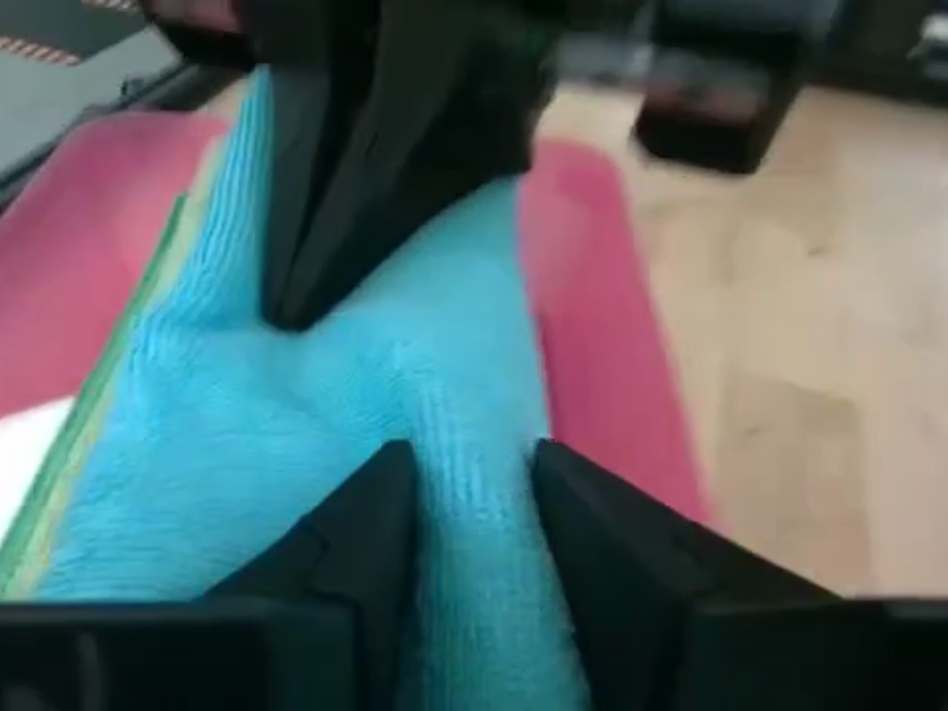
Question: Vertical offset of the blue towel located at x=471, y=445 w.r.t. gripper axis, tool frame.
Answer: up 0.3 inches

